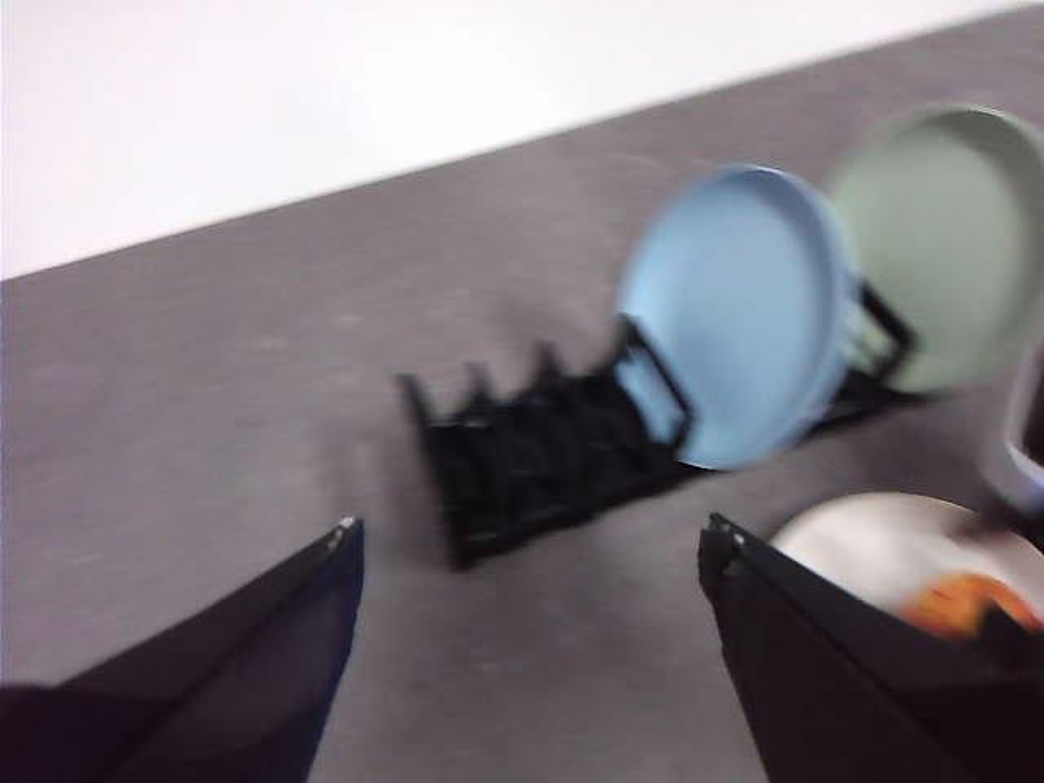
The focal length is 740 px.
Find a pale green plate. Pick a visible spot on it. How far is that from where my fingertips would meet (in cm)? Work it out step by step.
Where the fingertips would meet: pixel (534, 542), depth ≈ 13.3 cm
Pale green plate: pixel (938, 237), depth ≈ 52.6 cm
Ahead = object depth - fingertip depth = 52.6 - 13.3 = 39.3 cm
Right of the fingertips ≈ 28.6 cm
Down from the fingertips ≈ -13.7 cm
Distance = √(ahead² + right² + down²) = √(39.3² + 28.6² + (-13.7)²) = 50.5 cm
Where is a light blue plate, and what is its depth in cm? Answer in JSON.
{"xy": [734, 318], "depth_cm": 51.4}
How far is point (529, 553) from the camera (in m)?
0.51
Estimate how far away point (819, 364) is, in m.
0.44
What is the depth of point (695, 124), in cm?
83.5
